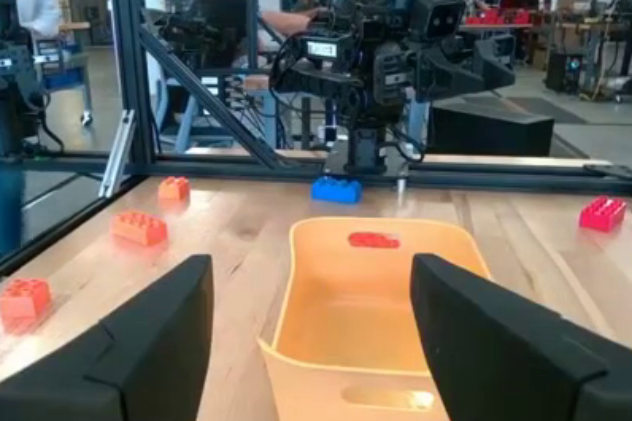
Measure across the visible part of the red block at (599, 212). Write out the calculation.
Real size ≈ 5.2 cm
Edges: (583, 209), (623, 218)
Apparent size = √((623 - 583)² + (218 - 209)²) = 41 px
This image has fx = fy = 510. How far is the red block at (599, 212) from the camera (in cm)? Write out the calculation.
Depth = focal length · real size / apparent size = 510 · 5.2 / 41 = 64.7 cm
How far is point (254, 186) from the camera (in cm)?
78.8
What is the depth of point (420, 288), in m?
0.110
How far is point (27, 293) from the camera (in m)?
0.457
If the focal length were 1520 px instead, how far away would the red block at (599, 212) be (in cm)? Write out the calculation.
Depth = focal length · real size / apparent size = 1520 · 5.2 / 41 = 192.8 cm
